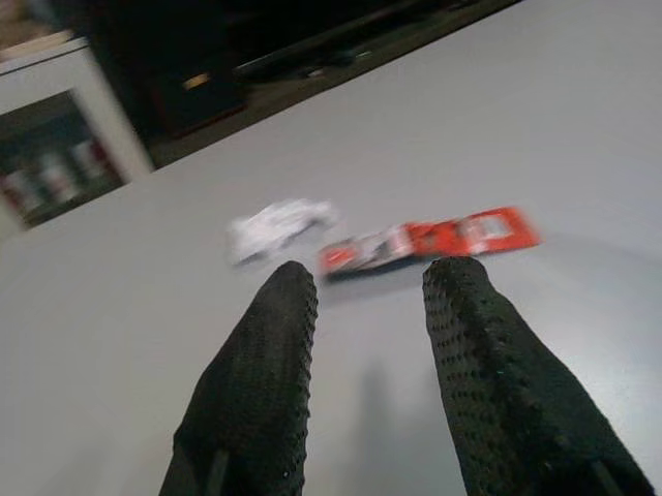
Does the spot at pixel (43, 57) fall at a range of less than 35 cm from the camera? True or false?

False.

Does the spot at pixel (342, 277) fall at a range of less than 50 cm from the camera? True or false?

True.

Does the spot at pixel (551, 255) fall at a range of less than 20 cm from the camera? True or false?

False.

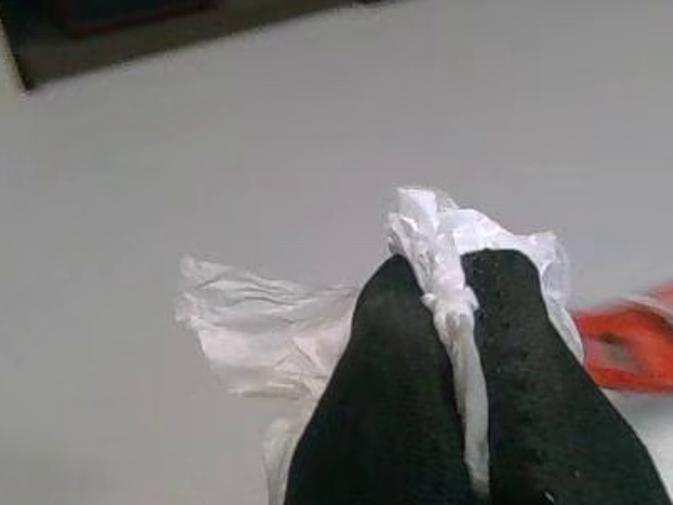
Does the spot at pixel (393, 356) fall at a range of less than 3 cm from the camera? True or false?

False.

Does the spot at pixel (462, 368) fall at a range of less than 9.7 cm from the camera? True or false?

True.

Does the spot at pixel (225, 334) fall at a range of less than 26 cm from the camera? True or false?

True.

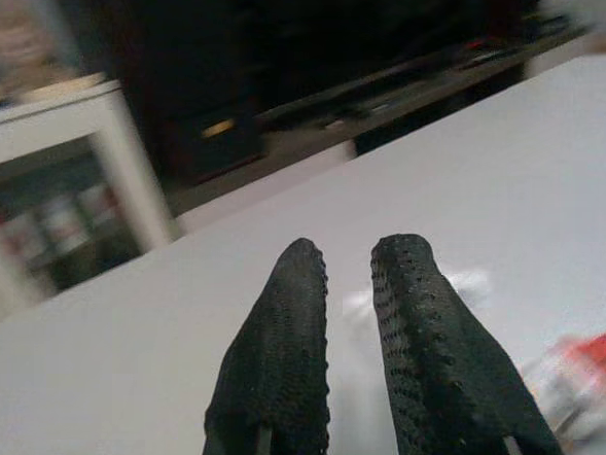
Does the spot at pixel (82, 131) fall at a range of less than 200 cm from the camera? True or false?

True.

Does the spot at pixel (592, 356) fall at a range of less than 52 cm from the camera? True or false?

True.

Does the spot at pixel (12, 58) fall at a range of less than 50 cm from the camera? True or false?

False.

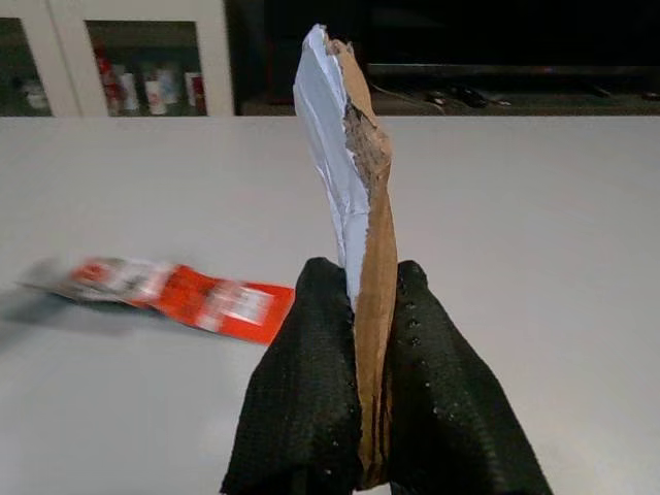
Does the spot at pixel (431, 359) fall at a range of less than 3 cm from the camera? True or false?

False.

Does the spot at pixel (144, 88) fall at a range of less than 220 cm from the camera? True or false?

True.

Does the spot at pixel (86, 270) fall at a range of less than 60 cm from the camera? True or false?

True.

